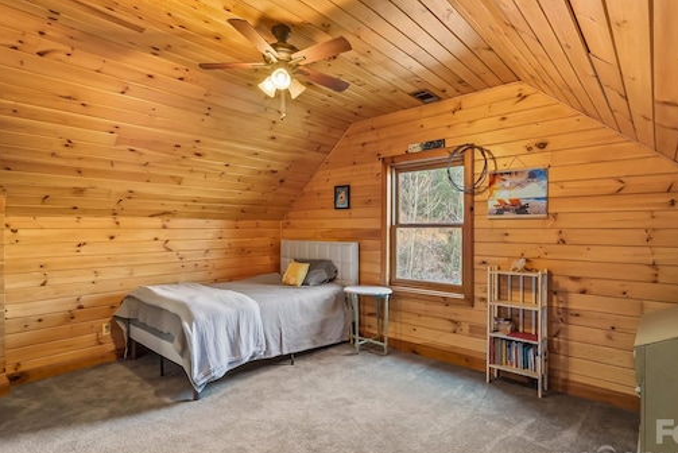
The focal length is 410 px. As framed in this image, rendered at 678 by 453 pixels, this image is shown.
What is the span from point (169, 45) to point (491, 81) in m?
2.57

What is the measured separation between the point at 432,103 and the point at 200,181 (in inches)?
102

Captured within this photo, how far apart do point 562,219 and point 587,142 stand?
64 cm

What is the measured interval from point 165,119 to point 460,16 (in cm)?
255

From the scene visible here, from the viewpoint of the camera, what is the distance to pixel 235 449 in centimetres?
258

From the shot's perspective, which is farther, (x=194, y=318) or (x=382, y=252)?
(x=382, y=252)

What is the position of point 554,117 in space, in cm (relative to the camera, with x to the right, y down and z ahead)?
(180, -90, 323)

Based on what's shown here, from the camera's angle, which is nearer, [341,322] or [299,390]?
[299,390]

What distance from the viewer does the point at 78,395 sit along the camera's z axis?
3.43m

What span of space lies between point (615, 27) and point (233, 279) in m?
4.86

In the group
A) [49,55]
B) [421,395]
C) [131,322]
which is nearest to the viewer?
[49,55]

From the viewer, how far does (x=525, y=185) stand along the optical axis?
3436 millimetres

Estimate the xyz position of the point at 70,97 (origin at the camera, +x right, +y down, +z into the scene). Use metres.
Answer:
(-1.93, -0.94, 3.02)

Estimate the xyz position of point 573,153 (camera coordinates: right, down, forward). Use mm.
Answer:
(1910, -597, 3154)

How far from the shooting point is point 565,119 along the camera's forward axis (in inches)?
125

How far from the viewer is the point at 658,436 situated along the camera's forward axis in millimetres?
2062

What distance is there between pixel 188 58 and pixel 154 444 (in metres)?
2.61

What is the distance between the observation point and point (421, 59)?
2.98m

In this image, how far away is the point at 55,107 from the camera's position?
304cm

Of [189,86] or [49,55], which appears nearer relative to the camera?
[49,55]

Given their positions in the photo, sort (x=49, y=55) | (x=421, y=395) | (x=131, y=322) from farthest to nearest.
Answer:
(x=131, y=322) > (x=421, y=395) > (x=49, y=55)

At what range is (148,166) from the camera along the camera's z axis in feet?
13.0

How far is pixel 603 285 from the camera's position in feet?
9.95
